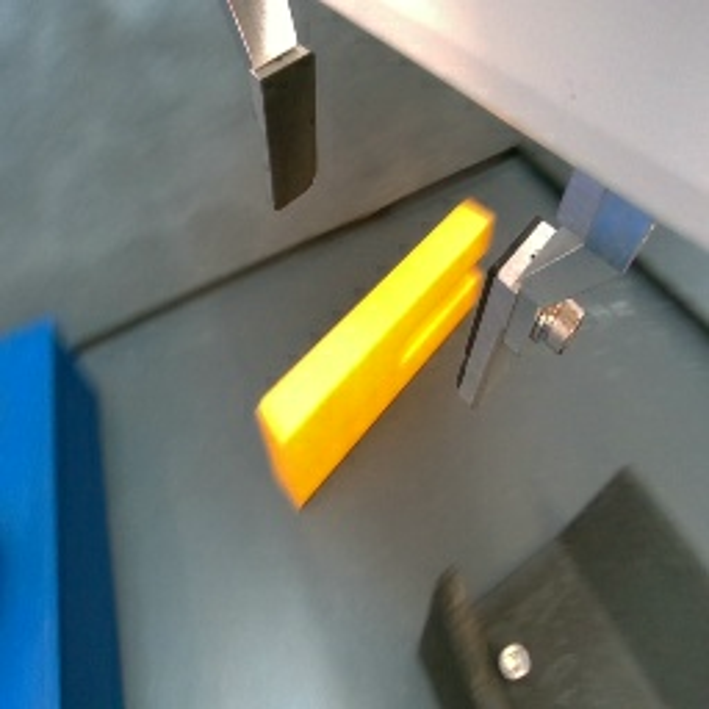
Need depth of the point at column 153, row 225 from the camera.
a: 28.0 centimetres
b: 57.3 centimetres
a
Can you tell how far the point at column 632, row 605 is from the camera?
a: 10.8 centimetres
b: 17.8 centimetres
b
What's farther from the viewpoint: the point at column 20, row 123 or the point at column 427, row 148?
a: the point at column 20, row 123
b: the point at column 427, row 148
b
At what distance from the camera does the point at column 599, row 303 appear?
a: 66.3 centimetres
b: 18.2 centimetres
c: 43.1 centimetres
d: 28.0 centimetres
d
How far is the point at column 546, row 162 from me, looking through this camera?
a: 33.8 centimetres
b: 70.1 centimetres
a
